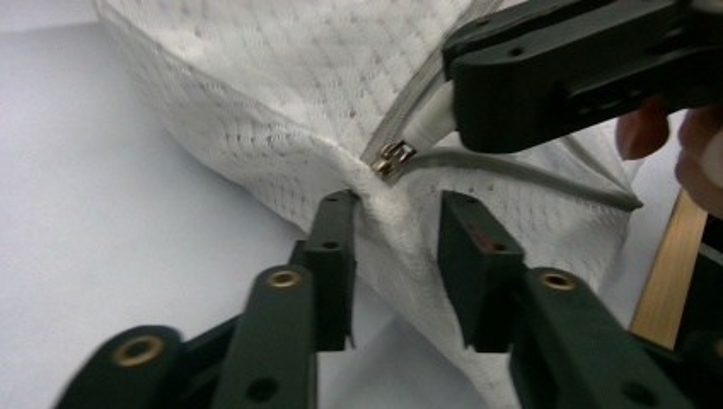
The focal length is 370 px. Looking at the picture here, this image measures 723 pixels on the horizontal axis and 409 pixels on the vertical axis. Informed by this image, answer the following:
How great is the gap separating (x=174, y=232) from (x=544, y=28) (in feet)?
0.46

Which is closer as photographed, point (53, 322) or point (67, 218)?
point (53, 322)

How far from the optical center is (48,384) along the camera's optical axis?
0.11 meters

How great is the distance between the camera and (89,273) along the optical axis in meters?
0.13

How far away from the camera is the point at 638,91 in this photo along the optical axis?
71 mm

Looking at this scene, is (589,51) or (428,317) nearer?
(589,51)

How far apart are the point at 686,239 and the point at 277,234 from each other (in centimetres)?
21.7

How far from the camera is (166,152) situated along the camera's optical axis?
17.7 cm

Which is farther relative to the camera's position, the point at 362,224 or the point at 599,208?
the point at 599,208

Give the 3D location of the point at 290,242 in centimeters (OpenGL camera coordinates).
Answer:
(-2.9, -1.5, -15.0)

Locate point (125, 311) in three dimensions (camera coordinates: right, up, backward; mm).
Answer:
(-79, -36, -123)

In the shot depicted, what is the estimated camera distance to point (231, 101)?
0.12m

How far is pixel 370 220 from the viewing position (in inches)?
3.98

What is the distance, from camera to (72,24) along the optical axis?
24.4cm

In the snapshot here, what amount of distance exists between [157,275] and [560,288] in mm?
129

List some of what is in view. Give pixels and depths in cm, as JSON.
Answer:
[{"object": "metal slider", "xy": [391, 159], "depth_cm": 10.7}]

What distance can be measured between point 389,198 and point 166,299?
0.09 meters

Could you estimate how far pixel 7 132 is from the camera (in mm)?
170
